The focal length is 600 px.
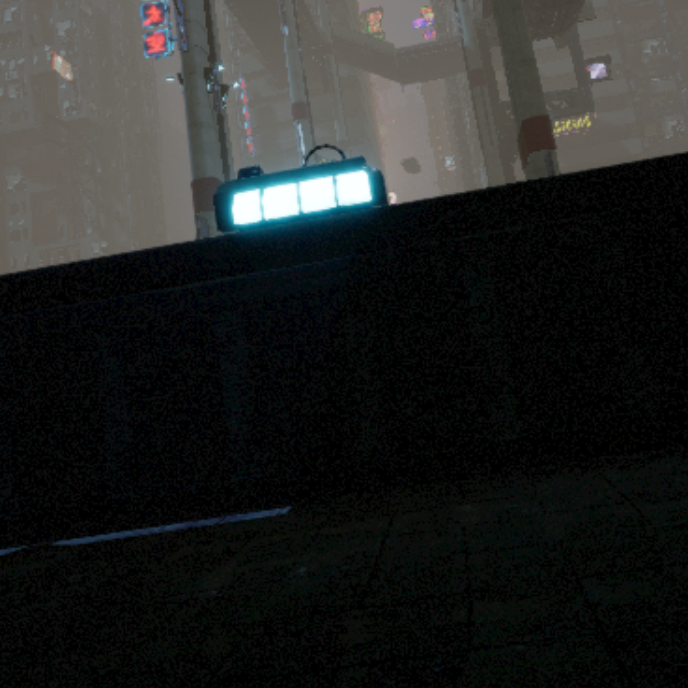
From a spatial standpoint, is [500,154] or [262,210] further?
[500,154]

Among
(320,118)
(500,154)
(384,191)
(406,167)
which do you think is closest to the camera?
(384,191)

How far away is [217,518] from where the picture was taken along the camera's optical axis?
4.46 metres

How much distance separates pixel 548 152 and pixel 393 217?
44.3 ft

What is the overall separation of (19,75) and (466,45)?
2137 inches

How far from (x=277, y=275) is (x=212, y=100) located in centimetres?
1730

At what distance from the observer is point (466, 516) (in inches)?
132

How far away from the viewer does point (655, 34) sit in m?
51.3

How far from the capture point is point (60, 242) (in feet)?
220

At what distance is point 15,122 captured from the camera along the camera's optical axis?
64910 millimetres

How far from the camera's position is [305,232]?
4.52 metres

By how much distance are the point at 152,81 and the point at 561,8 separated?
62.1 m

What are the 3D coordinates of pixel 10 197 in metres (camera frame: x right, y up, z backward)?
(-36.34, 16.62, -68.24)

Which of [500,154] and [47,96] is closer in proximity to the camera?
[500,154]

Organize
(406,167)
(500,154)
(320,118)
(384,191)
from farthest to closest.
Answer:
(406,167) > (320,118) > (500,154) > (384,191)

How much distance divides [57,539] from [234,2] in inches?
1905

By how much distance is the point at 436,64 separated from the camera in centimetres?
5145

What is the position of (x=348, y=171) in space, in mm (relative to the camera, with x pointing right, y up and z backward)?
(45, 1335, -4455)

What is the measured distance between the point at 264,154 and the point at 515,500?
200 feet

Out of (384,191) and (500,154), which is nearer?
(384,191)

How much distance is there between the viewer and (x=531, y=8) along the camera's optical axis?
25.8 m

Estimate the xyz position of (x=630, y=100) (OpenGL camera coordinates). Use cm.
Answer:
(2782, 2349, -5239)

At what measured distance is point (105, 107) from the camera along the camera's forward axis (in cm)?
6612
